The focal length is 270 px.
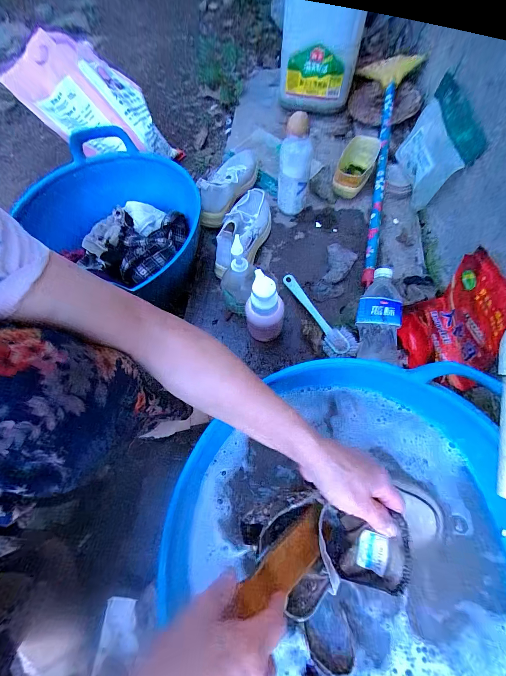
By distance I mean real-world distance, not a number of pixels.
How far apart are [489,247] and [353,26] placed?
559 mm

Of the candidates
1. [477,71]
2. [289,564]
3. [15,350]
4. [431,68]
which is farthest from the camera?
[431,68]

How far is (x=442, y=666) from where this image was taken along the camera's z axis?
0.274 m

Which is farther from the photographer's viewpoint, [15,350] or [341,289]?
[341,289]

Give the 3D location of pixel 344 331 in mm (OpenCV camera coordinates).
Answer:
(172, -12, 515)

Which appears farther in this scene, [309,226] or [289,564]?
[309,226]

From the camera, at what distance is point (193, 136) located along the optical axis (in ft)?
3.018

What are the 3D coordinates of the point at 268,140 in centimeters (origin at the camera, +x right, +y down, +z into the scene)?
(4.3, -54.3, 75.5)

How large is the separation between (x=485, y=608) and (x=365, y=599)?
125 mm

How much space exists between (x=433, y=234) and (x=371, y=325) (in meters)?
0.314

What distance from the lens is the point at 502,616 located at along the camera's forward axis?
0.287 metres

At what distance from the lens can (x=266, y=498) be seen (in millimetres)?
330

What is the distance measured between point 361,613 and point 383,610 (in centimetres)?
2.3

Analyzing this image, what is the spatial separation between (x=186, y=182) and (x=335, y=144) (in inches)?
18.72

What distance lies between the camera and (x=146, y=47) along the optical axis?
1101 millimetres

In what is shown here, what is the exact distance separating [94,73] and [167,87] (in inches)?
18.36

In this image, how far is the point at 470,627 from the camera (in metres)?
0.283

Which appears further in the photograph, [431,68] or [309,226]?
[431,68]

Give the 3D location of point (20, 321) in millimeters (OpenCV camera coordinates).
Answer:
(-138, -10, 163)

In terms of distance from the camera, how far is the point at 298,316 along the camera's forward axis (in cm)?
55.6

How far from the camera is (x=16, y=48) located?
3.687ft

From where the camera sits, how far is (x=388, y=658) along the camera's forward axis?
0.277 m

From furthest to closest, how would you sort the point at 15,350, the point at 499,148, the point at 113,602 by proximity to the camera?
the point at 499,148 > the point at 113,602 > the point at 15,350
